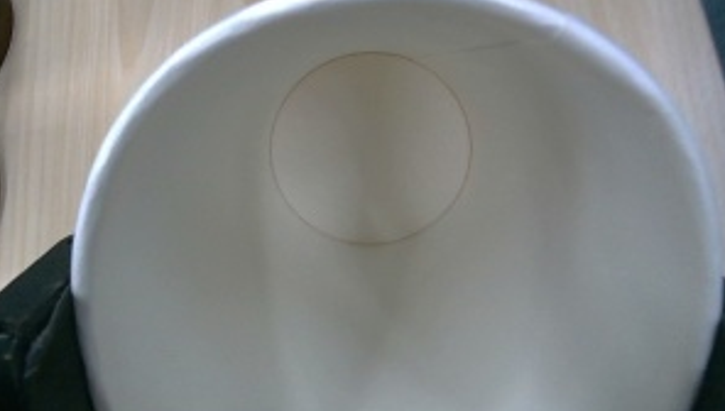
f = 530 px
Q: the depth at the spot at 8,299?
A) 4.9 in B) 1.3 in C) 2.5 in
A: C)
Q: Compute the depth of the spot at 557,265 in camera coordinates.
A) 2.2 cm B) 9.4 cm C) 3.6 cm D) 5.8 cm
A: B)
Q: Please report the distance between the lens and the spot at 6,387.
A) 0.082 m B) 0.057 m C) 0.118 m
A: B)
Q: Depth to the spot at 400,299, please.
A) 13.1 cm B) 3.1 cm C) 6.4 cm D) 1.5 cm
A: A)
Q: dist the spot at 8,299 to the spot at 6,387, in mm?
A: 12 mm
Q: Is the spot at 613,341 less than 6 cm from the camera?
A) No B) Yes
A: A)
